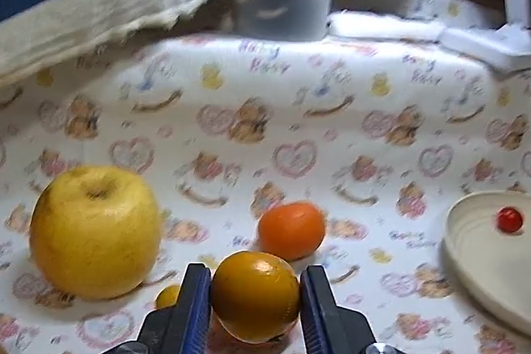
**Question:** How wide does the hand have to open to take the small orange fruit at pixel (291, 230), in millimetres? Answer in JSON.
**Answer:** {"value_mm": 48}

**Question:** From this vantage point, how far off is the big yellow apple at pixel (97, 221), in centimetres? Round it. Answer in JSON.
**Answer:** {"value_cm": 22}

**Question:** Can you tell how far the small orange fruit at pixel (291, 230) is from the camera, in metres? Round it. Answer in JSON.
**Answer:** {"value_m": 0.27}

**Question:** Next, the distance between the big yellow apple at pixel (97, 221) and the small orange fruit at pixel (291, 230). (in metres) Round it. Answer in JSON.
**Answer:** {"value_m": 0.13}

